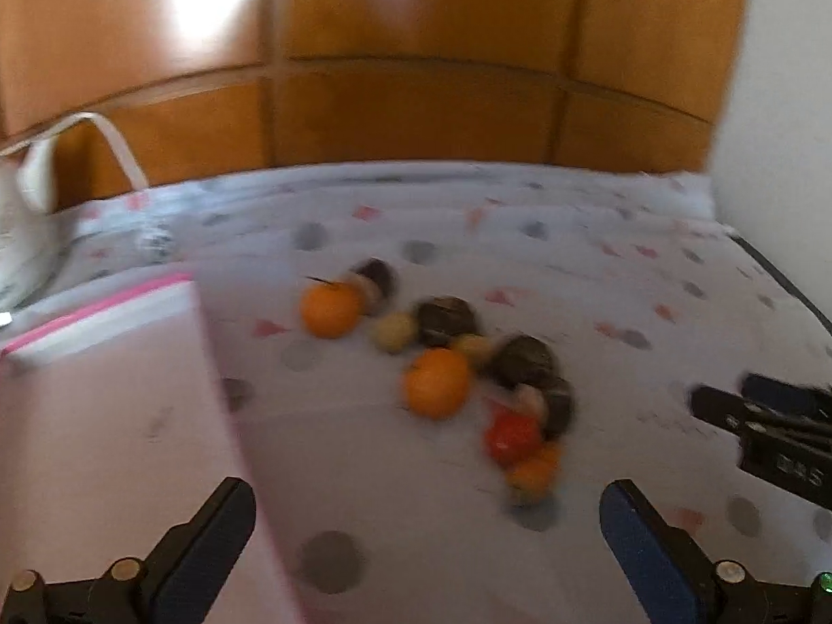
> distance from camera to the red tomato?
Around 8.3 inches.
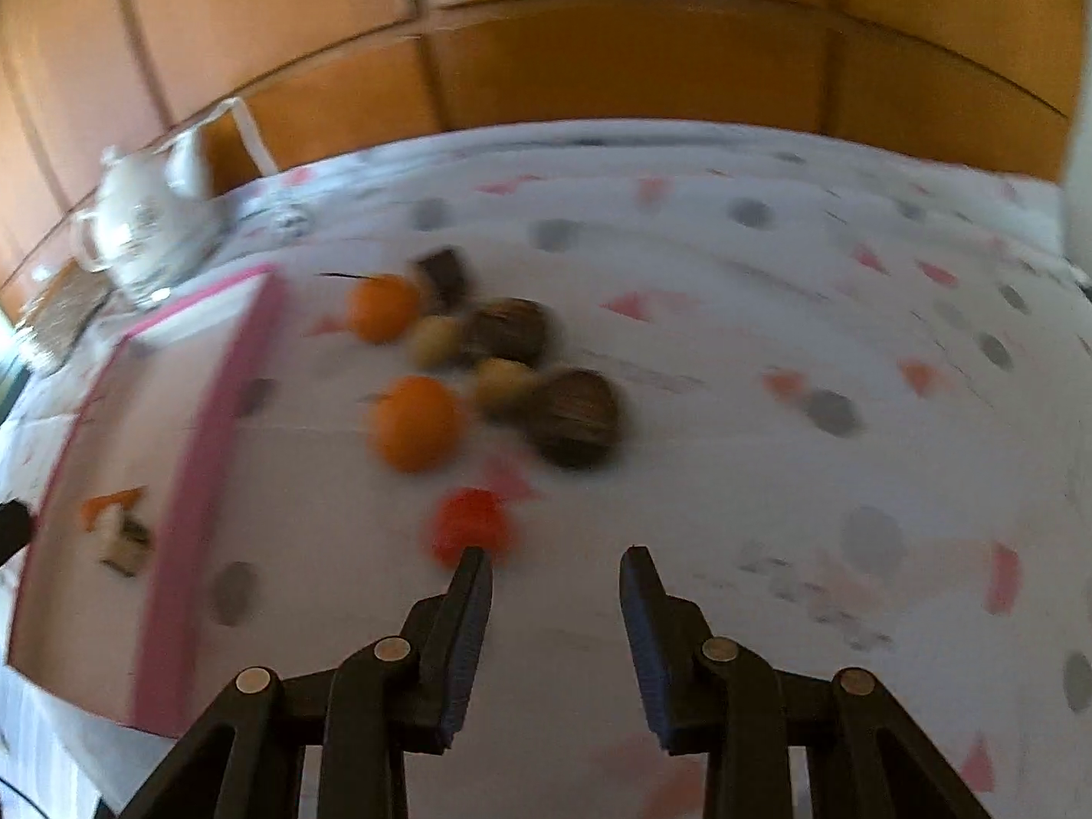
> distance from camera to the pink-rimmed tray?
Around 8.7 inches.
